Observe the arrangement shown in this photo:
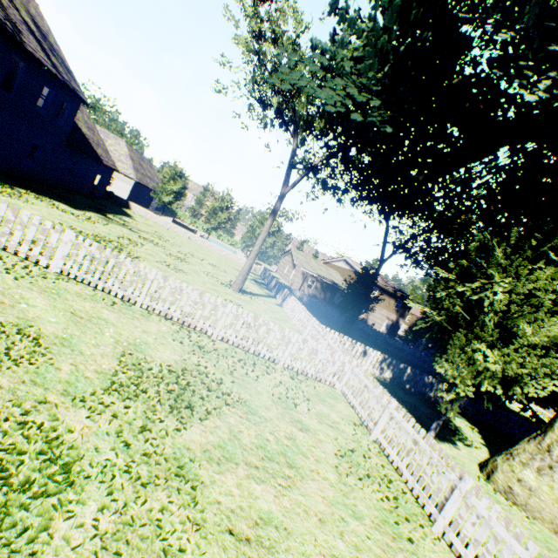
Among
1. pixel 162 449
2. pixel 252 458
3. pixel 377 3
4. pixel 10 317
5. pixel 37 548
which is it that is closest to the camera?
pixel 37 548

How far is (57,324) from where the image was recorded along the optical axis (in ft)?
19.0

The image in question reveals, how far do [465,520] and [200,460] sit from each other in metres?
6.42

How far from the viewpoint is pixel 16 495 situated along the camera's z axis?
9.11ft

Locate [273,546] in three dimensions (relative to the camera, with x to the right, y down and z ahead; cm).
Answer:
(-7, 349, 365)

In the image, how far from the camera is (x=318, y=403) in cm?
843

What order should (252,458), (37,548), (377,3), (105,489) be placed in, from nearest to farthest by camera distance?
1. (37,548)
2. (105,489)
3. (252,458)
4. (377,3)

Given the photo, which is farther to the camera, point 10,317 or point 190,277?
point 190,277

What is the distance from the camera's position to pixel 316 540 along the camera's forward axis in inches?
158

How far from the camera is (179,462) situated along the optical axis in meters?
4.13

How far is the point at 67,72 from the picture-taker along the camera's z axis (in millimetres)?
19766

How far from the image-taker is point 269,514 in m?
4.05

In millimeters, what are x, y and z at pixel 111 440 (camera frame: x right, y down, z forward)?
(-2363, 2277, 3928)

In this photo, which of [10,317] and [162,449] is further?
[10,317]

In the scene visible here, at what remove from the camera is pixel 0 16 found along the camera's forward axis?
13531 mm

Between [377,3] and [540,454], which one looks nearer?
[540,454]

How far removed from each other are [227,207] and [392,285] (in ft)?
105

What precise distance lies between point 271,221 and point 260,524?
1598cm

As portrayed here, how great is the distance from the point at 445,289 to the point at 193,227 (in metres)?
60.5

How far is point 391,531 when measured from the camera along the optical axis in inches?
194

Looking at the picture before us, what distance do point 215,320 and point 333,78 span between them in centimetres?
1379

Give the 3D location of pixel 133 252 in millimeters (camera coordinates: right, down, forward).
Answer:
(-7679, -1407, 14758)

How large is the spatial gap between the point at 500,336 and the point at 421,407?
278 inches
